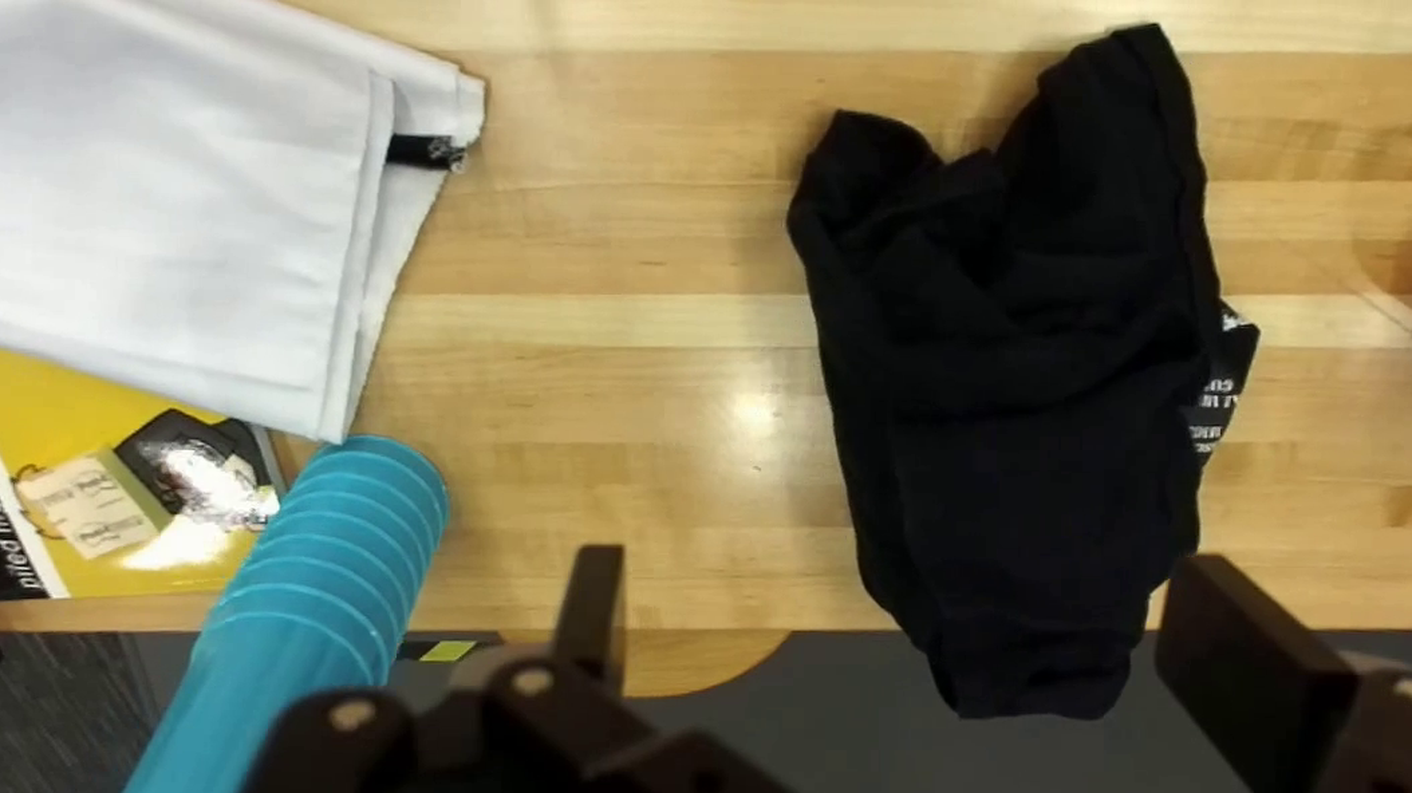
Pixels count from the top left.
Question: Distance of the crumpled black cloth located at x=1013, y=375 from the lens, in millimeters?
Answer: 345 millimeters from the camera.

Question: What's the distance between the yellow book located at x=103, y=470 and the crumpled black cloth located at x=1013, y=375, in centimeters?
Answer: Around 42.7 centimeters, point to point.

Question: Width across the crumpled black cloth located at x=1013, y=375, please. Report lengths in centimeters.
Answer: That'd be about 19.5 centimeters.

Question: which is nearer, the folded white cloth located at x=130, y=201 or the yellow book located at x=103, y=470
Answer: The folded white cloth is closest.

